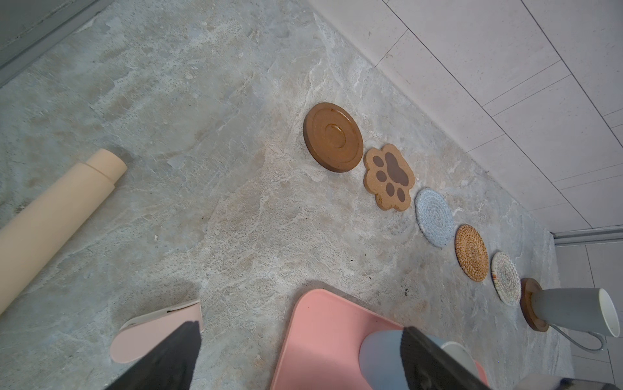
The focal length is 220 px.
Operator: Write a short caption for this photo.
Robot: A row of assorted coasters lies on a grey stone-look surface near a pink tray.
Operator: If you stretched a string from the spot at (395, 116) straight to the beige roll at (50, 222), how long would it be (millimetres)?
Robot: 511 mm
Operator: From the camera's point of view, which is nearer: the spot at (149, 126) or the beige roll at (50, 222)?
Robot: the beige roll at (50, 222)
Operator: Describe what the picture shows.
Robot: A grey marbled surface holds a line of coasters, a mug, a beige cylinder, a small pink item and a pink tray with cups, with dark gripper fingers at the bottom edge.
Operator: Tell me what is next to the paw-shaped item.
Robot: A round brown coaster is on one side of the paw-shaped item and a pale blue-grey round one is on the other.
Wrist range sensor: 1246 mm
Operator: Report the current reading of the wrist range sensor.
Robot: The wrist range sensor reads 1246 mm.
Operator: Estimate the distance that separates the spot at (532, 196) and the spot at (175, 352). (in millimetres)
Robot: 912 mm
